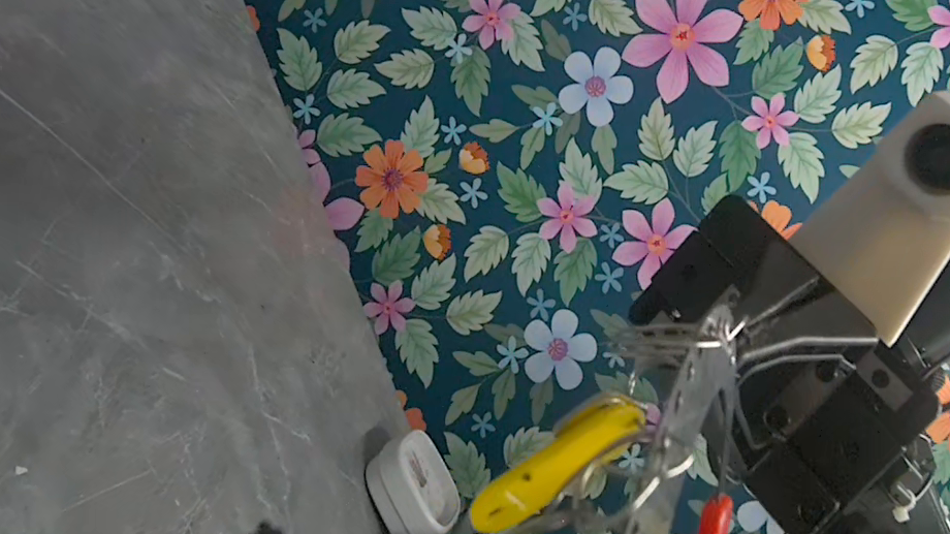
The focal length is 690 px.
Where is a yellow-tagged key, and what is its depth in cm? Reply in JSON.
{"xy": [601, 425], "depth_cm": 16.9}
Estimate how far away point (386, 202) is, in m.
0.84
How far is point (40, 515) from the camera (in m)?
0.33
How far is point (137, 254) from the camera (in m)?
0.46
